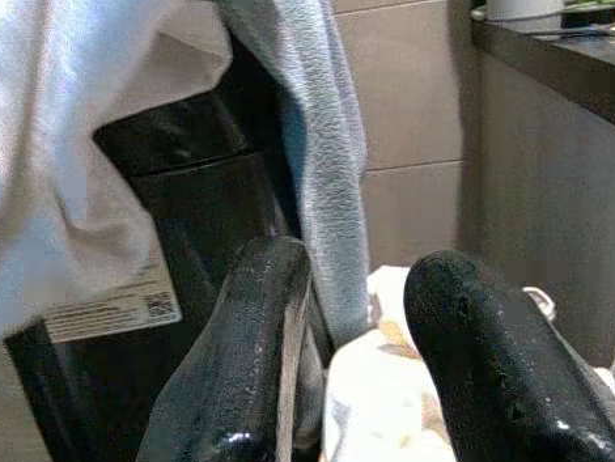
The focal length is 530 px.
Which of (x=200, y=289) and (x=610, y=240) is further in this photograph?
(x=610, y=240)

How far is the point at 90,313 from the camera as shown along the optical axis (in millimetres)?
211

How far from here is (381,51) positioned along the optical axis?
0.908 metres

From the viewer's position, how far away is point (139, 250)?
0.195 meters

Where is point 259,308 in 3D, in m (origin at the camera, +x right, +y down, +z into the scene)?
(-0.007, 0.011, 0.074)

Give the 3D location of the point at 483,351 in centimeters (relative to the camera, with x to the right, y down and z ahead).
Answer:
(2.3, 1.6, 6.9)

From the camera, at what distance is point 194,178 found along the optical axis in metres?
0.199

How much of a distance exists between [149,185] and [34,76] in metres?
0.068

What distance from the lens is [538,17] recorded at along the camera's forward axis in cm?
71.5

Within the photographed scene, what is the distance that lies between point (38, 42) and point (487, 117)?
828 mm

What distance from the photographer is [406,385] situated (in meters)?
0.250

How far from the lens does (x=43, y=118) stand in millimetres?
133

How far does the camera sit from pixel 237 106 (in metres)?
0.197

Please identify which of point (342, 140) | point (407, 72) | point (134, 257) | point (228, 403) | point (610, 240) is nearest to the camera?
point (228, 403)

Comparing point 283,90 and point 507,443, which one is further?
point 283,90

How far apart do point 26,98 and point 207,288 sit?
0.362 feet

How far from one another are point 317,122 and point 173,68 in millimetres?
82

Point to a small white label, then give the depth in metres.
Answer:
(113,304), 0.211 metres
